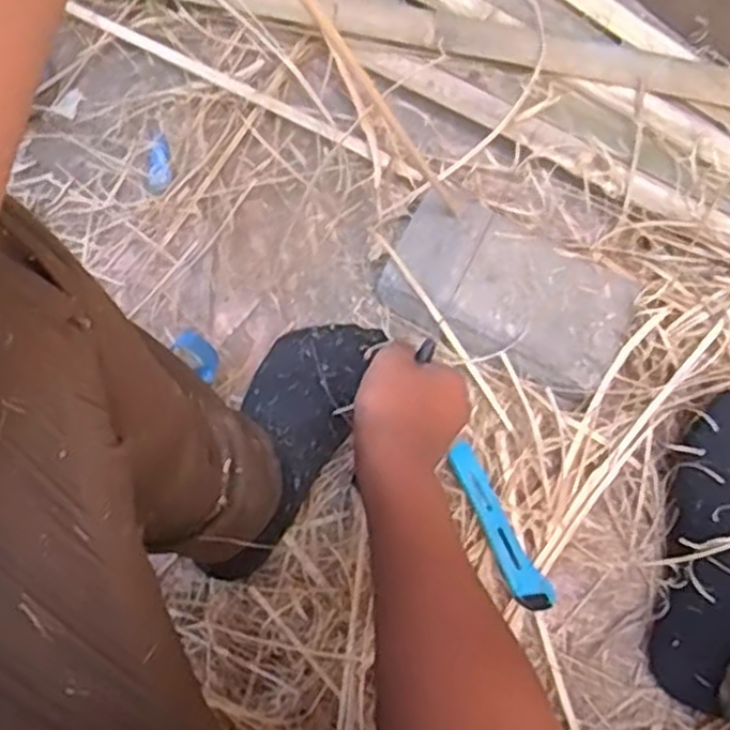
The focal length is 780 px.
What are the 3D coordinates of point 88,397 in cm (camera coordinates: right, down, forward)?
(-10.1, 1.2, 28.7)

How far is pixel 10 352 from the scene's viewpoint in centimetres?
25.1

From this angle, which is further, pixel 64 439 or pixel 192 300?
pixel 192 300

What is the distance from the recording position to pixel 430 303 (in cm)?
64.2

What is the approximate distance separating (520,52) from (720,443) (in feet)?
1.258

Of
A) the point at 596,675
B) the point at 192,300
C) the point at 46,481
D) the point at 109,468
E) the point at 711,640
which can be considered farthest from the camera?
the point at 192,300

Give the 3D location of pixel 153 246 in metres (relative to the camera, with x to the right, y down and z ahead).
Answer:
(-0.194, -0.109, 0.719)

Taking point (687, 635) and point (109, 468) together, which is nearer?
point (109, 468)

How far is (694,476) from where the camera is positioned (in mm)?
615

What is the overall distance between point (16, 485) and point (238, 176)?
20.44 inches

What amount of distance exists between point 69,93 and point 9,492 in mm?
604

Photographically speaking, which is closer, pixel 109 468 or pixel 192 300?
pixel 109 468

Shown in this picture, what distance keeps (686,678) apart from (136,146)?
651 millimetres

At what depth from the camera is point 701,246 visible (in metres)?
0.671

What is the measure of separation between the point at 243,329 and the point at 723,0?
1.677 ft

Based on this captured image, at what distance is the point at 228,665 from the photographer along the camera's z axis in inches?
24.22

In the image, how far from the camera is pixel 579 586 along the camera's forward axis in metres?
0.663

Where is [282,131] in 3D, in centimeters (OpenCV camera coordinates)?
(-7.9, -22.2, 74.2)

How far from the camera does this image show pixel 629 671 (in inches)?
25.54

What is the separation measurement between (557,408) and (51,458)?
0.474 metres

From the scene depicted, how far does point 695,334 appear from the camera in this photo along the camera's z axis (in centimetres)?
65.9

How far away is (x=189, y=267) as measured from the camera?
720 millimetres

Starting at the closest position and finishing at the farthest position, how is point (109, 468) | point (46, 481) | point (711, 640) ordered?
point (46, 481), point (109, 468), point (711, 640)
